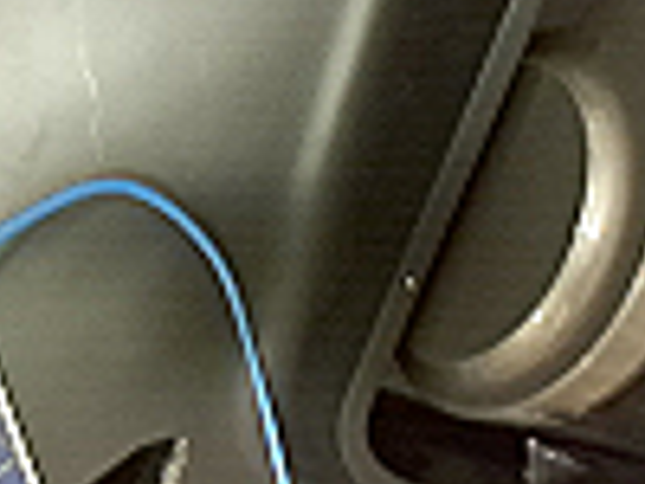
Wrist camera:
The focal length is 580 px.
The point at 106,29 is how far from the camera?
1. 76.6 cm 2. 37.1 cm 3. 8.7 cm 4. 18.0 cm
4.
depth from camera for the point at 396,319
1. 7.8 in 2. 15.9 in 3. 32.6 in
1.
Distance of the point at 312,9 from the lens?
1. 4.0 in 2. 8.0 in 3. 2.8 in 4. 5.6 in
2.
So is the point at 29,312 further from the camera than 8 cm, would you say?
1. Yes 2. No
1.
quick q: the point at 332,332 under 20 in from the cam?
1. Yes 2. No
1.
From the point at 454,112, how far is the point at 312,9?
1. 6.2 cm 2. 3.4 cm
1.
